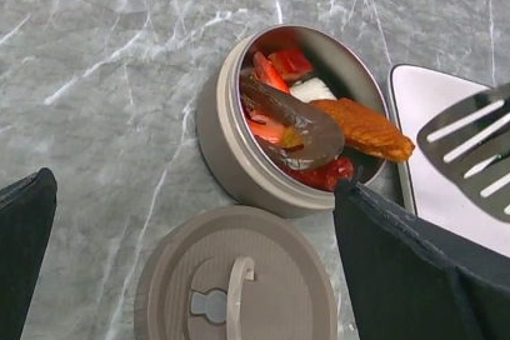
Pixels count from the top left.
(1) To shove the white plate at (420, 93) toward the middle of the image, which side of it do you press on, left or right?
Solution: right
(2) Of right or left, which half of the picture contains the part of the white plate at (420, 93)?
Solution: right
